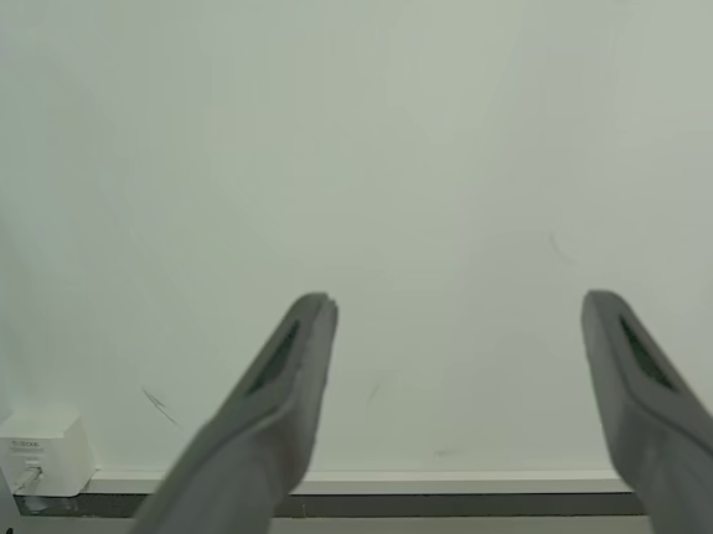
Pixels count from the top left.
Question: the depth at the point at [377, 416] (inches)?
Answer: Somewhere near 28.5 inches.

Question: How much distance separates the camera from the point at [413, 74] (inches)?
Answer: Depth: 22.2 inches.

Question: What's the distance between the point at [422, 420] and the point at [484, 354] (inches)?
Answer: It's about 4.6 inches.

Question: What depth does the camera see the point at [104, 77] at (inches)?
Answer: 24.1 inches from the camera.

